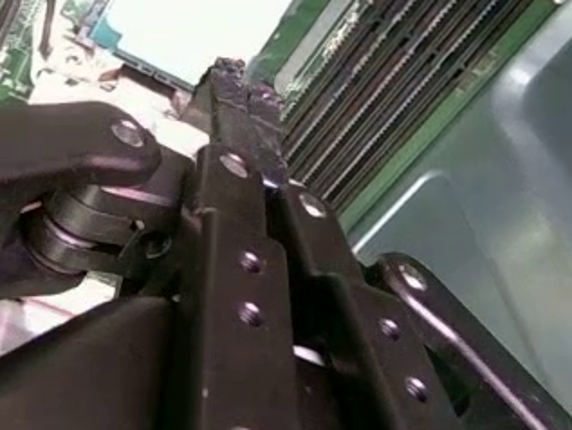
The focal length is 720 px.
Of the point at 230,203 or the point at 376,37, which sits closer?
the point at 230,203

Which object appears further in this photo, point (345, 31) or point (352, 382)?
point (345, 31)

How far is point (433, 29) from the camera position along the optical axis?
213 millimetres

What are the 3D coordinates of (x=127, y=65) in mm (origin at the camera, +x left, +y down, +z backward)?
(47, -44, -206)

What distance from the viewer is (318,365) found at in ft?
0.32

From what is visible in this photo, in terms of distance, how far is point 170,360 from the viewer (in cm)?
7.8

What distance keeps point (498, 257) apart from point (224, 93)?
0.299ft

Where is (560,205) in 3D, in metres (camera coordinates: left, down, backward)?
(-0.067, -0.003, -0.191)

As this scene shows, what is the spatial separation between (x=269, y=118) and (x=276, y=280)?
0.07 meters

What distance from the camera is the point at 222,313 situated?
0.266 feet

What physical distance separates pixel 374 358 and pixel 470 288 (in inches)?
4.75

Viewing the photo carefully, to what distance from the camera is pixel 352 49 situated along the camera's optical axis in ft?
0.70

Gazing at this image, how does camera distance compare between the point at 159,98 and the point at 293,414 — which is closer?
the point at 293,414

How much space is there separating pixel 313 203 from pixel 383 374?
0.05 meters

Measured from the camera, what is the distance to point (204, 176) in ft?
0.37

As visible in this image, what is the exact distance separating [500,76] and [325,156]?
0.06 metres

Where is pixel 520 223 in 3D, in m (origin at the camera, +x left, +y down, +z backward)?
(-0.060, 0.002, -0.199)

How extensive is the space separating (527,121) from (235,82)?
96 mm

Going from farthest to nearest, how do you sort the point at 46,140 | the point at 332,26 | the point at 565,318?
1. the point at 332,26
2. the point at 565,318
3. the point at 46,140

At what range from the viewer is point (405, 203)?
0.802 ft

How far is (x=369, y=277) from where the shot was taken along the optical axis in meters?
0.12

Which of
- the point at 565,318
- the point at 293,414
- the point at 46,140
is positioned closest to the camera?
the point at 293,414

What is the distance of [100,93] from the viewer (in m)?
0.21
